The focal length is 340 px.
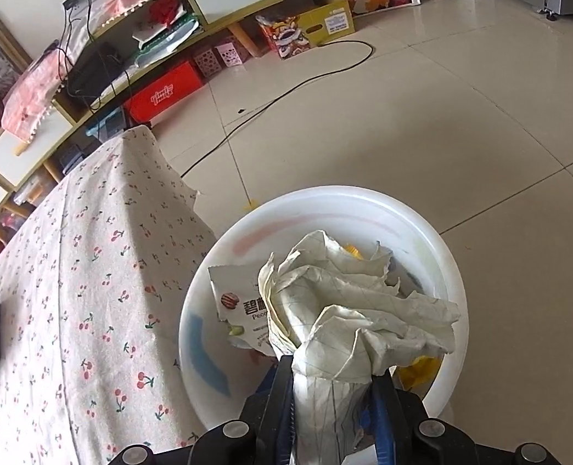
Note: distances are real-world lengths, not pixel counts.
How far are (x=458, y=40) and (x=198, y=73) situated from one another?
867mm

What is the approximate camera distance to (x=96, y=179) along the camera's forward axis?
1.236 feet

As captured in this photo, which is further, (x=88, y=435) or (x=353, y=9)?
(x=353, y=9)

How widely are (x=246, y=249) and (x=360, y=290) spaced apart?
14.4cm

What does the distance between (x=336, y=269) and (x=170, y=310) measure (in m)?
0.163

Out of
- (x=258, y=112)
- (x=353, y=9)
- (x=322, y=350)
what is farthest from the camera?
(x=353, y=9)

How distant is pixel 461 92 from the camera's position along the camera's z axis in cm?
68.5

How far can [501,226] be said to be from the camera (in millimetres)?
484

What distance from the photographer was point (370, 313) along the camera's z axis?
0.118 metres

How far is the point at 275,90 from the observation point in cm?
92.3

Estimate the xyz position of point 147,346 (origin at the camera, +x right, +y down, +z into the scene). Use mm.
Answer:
(-101, 77, 217)

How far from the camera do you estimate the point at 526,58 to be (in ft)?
2.281

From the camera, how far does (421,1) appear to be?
1030 millimetres

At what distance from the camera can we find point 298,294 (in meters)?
0.125

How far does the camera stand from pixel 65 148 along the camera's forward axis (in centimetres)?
105.3

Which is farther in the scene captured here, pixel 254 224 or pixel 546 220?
pixel 546 220

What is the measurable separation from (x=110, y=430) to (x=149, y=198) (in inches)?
10.11

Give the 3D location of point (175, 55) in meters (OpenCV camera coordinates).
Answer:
(-0.405, -0.631, 1.033)

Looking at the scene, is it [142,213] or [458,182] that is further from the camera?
[458,182]

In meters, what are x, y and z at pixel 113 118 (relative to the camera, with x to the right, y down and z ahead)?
(-0.585, -0.396, 0.986)

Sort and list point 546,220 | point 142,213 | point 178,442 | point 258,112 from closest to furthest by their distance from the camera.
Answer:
point 178,442
point 142,213
point 546,220
point 258,112

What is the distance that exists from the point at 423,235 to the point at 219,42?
3.794 feet

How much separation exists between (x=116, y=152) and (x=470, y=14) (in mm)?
1208
